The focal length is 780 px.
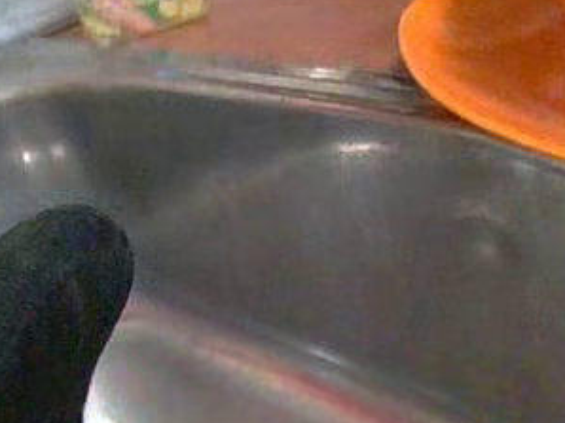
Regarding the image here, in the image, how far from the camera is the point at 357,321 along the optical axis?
0.345m

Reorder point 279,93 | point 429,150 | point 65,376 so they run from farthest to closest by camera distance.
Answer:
point 279,93, point 429,150, point 65,376

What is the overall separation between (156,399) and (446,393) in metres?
0.152

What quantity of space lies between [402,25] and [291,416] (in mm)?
192

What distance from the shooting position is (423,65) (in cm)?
25.6

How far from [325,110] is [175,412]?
7.14 inches

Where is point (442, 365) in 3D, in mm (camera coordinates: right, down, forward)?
(67, 64, 321)

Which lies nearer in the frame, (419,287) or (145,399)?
(419,287)

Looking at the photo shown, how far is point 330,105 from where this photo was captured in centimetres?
29.8

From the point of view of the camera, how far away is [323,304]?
1.164ft

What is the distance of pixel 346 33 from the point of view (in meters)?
0.380

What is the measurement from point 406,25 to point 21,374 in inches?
9.59

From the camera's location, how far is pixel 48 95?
385 mm

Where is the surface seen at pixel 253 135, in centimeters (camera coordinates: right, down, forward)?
(-1.2, -3.2, 32.9)

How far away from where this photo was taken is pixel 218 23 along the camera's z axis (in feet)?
1.412

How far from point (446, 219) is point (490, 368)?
2.63 inches

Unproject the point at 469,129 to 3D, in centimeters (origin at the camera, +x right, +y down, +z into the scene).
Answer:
(6.3, -2.7, 25.6)

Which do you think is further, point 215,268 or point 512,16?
point 215,268

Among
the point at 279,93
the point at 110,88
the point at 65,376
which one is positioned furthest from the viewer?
the point at 110,88

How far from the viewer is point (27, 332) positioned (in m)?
0.072

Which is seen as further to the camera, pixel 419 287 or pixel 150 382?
pixel 150 382

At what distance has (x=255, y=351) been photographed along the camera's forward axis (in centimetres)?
39.3

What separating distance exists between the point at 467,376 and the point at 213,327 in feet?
0.481
